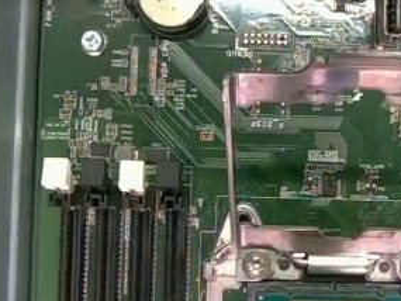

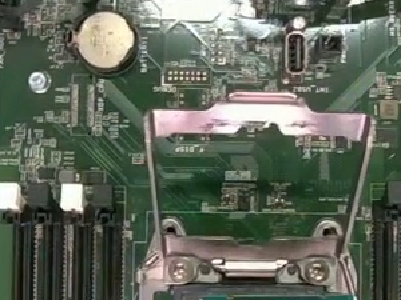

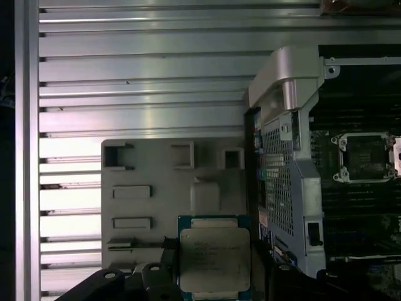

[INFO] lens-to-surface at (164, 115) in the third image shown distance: 0.383 m
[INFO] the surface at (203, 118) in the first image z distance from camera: 0.172 m
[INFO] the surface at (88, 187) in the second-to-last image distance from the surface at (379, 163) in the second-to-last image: 0.102 m
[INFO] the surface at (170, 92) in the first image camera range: 0.174 m
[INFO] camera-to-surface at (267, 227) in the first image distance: 0.166 m
